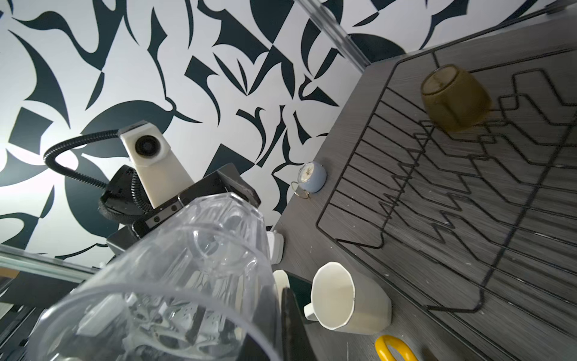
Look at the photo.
Would swinging the camera left bring the yellow mug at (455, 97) closer to the middle of the image?
(A) yes
(B) no
Answer:
B
Could the gripper sweep through the whole left half of the photo and hit the part of the dish rack at (451, 211)?
(A) no
(B) yes
Answer:
A
After a pan to centre the yellow mug that stops halfway, on which side of centre does the yellow mug remain, right or left?
(A) right
(B) left
Answer:
A
Would turning the camera left swing it toward or away from the dish rack at (451, 211)?
(A) toward
(B) away from
Answer:
B
